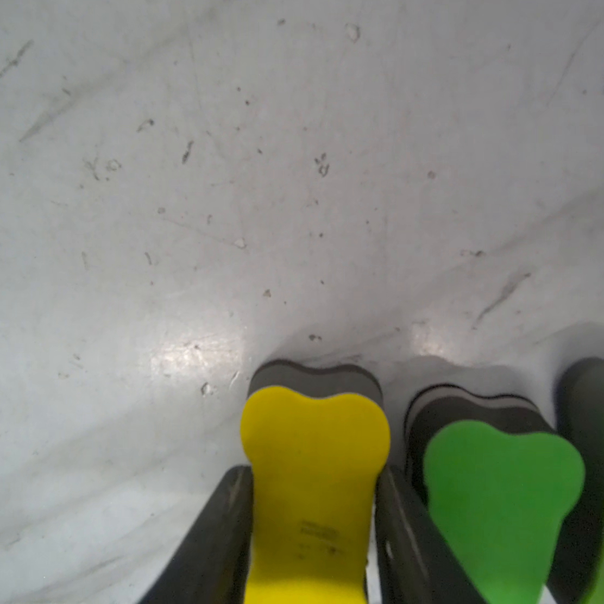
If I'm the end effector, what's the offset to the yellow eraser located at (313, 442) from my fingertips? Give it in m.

0.001 m to the left; 0.017 m up; 0.002 m back

